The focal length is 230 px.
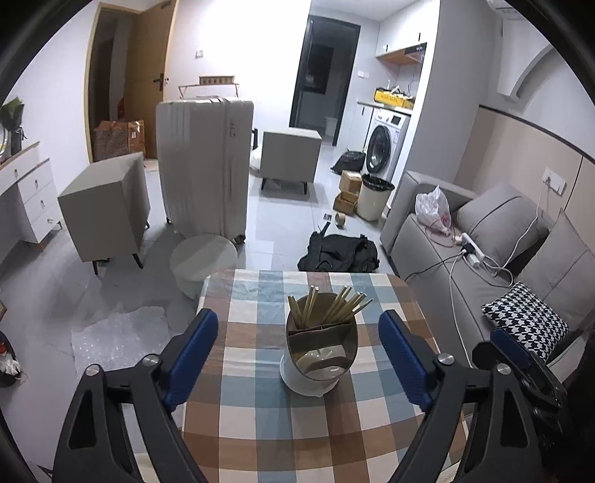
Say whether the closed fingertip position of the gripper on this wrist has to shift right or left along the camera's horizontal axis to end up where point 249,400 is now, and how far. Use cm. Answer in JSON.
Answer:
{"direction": "left", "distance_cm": 8.4}

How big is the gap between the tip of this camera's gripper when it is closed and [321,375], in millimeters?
234

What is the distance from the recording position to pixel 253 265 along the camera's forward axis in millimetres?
1116

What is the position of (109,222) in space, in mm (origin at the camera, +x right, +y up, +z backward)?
(-784, 130, -717)

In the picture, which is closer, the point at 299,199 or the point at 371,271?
the point at 371,271

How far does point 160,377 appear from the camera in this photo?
0.069 m

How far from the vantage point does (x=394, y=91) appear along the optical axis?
158.9 centimetres

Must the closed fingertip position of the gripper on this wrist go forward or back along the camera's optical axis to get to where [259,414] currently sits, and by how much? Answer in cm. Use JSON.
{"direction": "forward", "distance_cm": 19.6}

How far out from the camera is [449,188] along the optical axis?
1013 mm

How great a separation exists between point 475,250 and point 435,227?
227 millimetres

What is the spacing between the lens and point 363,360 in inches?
17.25

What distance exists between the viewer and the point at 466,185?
4.449ft

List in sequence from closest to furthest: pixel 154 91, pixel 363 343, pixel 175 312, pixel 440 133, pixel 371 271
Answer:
pixel 363 343 < pixel 175 312 < pixel 371 271 < pixel 440 133 < pixel 154 91

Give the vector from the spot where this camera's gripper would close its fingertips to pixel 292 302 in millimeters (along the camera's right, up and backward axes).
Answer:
(-6, -34, -189)

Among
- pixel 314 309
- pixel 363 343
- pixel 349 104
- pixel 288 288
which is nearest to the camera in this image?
pixel 314 309

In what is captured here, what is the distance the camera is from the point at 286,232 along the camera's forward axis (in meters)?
1.373

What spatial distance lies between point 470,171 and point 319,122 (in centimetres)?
254.0

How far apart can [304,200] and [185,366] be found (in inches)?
67.12

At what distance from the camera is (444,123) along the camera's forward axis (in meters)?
1.212

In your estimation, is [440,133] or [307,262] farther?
[440,133]

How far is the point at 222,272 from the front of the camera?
57.4cm

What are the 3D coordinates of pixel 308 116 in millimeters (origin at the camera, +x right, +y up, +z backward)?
(171, 2110, -3075)

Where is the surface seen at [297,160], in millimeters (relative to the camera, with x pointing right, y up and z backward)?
(3, 687, -1598)

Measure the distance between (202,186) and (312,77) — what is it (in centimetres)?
289.0

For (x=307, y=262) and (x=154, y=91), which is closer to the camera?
(x=307, y=262)

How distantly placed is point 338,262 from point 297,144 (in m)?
0.938

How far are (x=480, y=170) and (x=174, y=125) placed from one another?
1.884 metres
